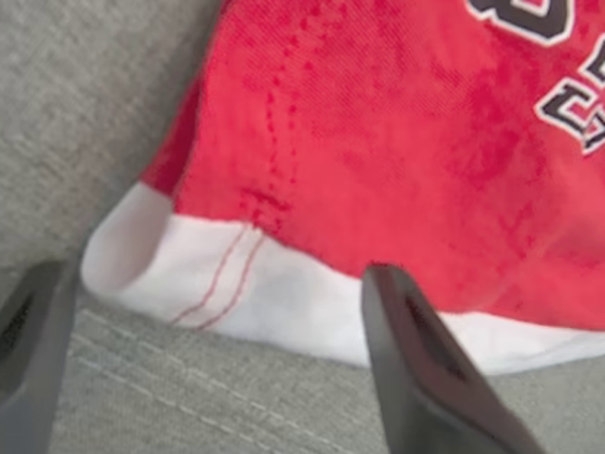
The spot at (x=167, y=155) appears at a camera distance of 10.3 cm.
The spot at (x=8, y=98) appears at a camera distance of 8.6 cm.
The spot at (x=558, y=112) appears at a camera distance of 14.1 cm.
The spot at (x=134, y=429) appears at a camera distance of 12.6 cm.
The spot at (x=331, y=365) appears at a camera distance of 14.9 cm.
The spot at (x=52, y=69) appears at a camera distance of 8.9 cm.
